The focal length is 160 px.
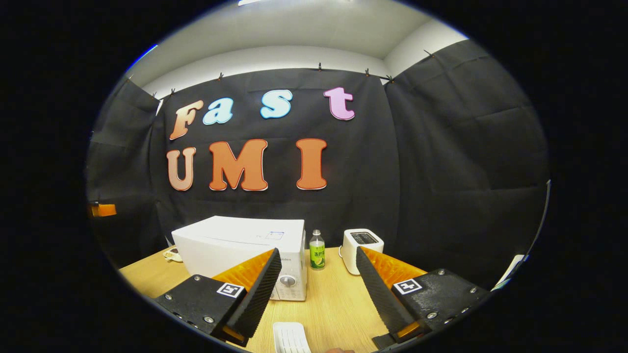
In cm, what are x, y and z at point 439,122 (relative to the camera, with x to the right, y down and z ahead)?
(70.3, -36.9, 61.7)

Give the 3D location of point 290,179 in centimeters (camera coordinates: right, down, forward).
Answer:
(-13.3, -0.2, 85.6)

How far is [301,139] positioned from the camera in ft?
2.85

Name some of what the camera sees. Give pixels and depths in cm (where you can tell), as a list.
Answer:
- wooden table (328, 304)
- green-labelled bottle (316, 250): 56.4 cm
- white toaster (362, 243)

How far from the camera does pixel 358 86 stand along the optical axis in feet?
3.08

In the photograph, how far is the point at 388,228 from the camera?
36.03 inches

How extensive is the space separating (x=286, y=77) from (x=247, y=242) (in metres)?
1.12

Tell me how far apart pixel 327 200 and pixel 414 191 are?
0.56 meters

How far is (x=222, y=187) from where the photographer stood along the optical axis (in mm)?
797

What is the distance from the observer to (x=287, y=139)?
85.5 centimetres

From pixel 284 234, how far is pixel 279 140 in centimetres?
61.5

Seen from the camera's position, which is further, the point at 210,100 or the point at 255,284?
the point at 210,100

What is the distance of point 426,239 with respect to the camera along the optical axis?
68.1cm

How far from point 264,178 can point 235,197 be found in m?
0.21

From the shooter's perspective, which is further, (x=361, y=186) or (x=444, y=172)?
(x=361, y=186)

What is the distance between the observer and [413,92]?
76.0 cm

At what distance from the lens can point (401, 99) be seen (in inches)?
35.65

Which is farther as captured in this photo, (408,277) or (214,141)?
(214,141)
